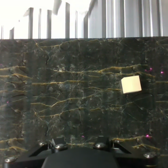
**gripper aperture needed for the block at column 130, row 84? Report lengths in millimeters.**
It's about 40 mm across.

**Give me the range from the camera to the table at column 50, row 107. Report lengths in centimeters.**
It's 43.3 cm away.

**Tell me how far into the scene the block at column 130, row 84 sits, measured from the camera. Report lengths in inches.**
About 16.4 in.

